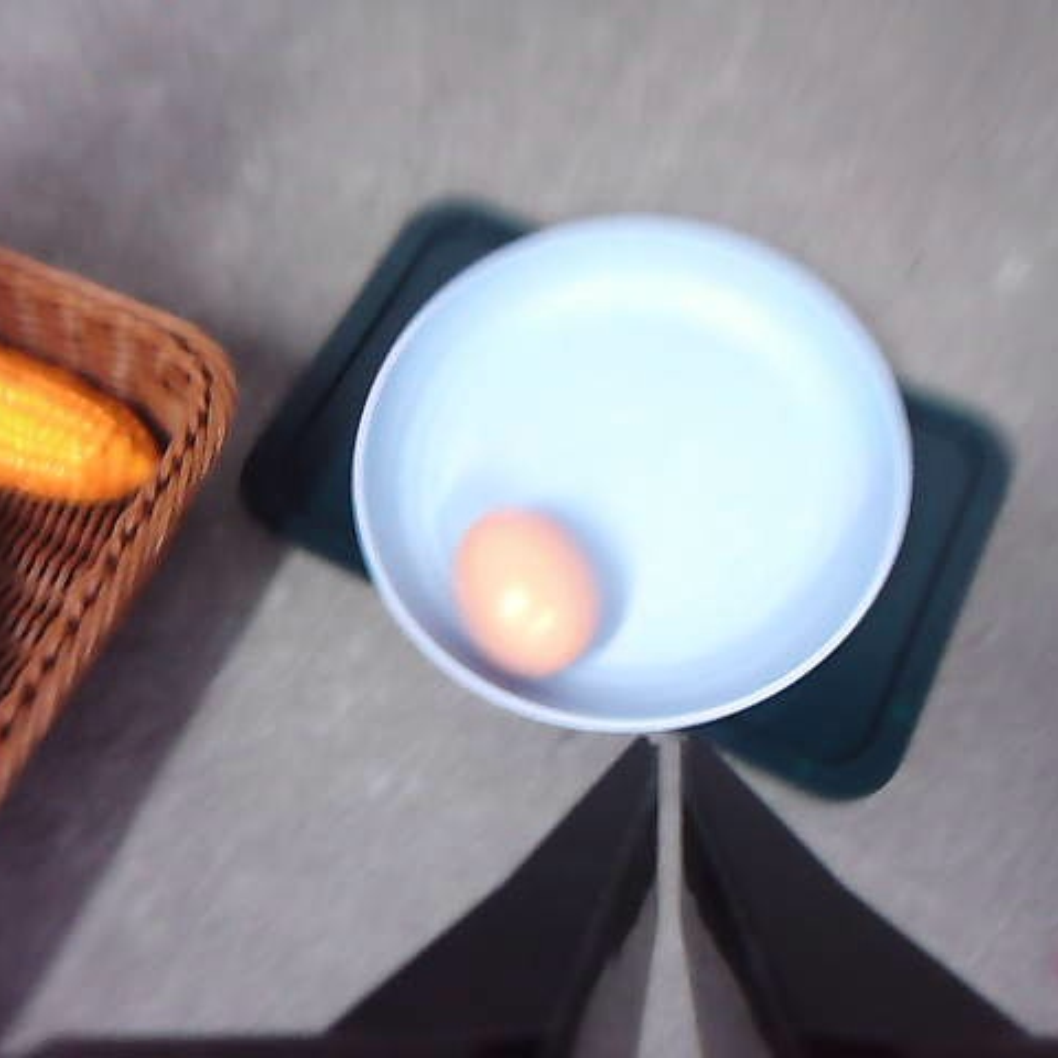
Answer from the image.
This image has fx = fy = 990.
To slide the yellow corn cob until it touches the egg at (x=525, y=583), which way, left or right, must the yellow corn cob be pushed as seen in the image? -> right
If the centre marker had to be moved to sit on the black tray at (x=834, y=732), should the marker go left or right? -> right
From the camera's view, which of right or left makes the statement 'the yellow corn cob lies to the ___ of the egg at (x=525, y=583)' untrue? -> right
